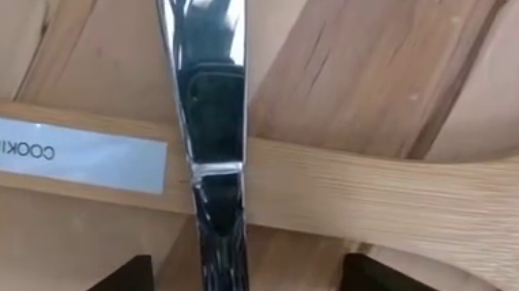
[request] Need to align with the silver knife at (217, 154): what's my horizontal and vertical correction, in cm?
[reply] left by 1.0, up by 3.0
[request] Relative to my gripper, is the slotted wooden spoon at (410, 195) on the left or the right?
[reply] right
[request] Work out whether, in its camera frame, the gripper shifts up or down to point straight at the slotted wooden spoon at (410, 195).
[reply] up
